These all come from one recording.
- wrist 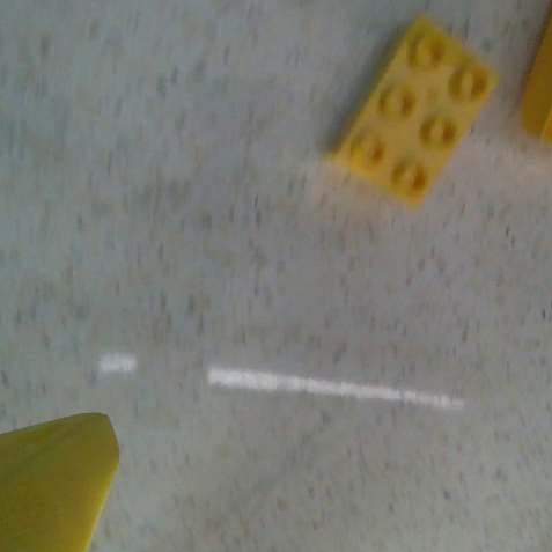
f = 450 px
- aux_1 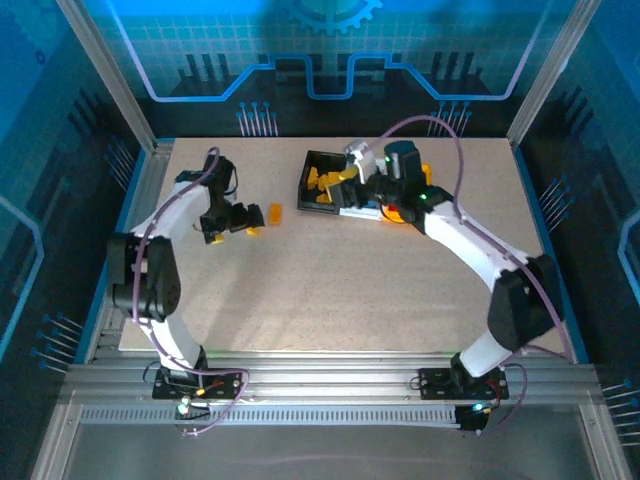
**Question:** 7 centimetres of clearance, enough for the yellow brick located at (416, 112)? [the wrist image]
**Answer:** Yes

